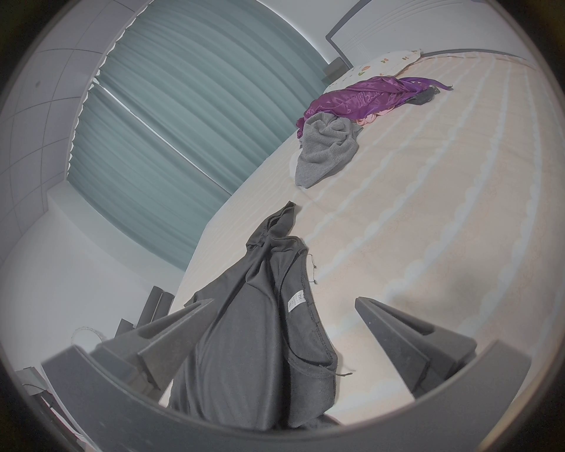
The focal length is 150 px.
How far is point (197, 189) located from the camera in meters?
1.55

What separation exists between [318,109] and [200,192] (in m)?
1.59

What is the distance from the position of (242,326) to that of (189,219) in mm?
1883

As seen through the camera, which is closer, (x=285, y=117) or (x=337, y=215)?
(x=337, y=215)

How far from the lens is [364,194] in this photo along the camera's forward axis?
8.89 inches

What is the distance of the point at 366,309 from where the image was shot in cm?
7.7

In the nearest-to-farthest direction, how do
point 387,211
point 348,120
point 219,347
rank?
point 387,211 → point 219,347 → point 348,120

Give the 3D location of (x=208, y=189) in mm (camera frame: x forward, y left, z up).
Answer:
(1572, 816, 410)

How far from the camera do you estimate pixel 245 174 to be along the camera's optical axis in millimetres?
1540

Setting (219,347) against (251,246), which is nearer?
(219,347)

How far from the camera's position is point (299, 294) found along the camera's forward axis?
0.673 feet

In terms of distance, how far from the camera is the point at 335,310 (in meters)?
0.16

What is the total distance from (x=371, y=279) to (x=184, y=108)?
1.82 meters

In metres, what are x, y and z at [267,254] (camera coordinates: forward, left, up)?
(0.305, 0.029, -0.057)

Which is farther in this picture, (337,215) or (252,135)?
(252,135)

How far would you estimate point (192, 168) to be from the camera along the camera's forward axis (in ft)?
4.64

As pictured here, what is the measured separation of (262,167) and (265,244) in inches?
34.26

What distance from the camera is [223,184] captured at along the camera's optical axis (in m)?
1.57

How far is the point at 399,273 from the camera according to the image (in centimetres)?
13.0

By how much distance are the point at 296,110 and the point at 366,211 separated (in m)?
1.51

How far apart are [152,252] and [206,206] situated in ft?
4.42

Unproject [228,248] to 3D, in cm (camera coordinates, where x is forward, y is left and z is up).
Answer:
(52.8, 19.2, -8.0)

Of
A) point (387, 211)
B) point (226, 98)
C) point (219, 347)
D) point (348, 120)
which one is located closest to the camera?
point (387, 211)
